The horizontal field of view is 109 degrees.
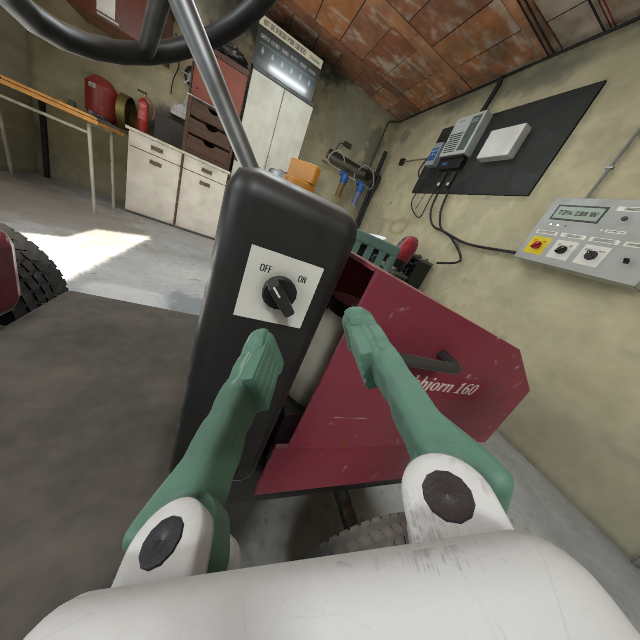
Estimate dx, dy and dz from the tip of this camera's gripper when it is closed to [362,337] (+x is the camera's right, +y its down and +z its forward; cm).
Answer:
(2.5, -0.4, -3.0)

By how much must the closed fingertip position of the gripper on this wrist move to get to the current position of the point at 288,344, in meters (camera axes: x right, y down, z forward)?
(-0.033, 0.018, 0.139)

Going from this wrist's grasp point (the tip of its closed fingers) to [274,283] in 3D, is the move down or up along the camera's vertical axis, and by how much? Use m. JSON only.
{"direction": "up", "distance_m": 0.046}

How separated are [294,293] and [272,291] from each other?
0.03m

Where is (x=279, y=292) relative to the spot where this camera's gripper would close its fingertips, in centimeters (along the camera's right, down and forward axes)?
(-3.2, -3.8, 7.3)

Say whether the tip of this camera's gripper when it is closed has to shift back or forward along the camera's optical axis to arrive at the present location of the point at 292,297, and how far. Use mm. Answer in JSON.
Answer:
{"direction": "forward", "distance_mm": 100}

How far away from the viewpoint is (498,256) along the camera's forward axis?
1.79 metres

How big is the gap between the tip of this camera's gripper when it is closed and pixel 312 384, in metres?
0.29

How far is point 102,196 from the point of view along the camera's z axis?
114.53 inches

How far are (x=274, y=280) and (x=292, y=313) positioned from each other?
1.42 inches

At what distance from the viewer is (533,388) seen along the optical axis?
56.55 inches

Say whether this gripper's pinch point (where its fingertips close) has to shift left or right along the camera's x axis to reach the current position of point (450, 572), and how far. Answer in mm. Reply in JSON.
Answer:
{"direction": "right", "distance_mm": 22}

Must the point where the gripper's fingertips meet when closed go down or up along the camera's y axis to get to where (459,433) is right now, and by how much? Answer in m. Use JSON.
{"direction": "down", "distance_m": 0.017}

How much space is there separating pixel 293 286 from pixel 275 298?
2.8 cm

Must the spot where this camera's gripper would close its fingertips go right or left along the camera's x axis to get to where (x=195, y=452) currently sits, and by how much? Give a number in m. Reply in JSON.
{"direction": "left", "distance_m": 0.036}

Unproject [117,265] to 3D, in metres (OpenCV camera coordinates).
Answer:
(-1.393, -0.375, 1.547)

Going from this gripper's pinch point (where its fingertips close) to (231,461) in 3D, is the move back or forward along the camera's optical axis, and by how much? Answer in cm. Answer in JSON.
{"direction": "back", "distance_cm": 5.5}

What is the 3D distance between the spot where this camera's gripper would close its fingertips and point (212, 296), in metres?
0.14

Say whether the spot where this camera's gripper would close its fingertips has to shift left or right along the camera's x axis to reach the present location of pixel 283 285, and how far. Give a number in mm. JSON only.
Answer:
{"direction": "left", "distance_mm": 32}

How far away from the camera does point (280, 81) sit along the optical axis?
2.55m
